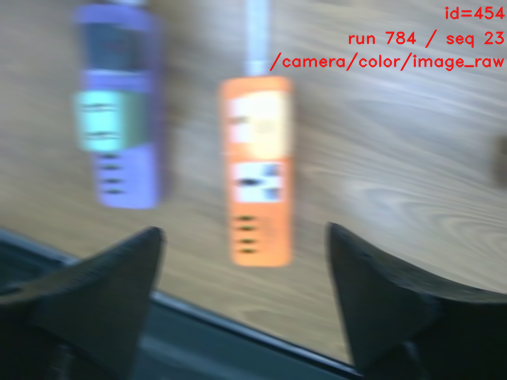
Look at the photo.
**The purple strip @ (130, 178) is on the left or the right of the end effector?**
left

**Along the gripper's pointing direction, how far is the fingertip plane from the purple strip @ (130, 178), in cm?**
9.9 centimeters

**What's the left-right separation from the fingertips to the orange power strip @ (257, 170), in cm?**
right by 0.8 centimeters

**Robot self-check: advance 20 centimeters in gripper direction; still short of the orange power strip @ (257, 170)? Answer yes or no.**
no

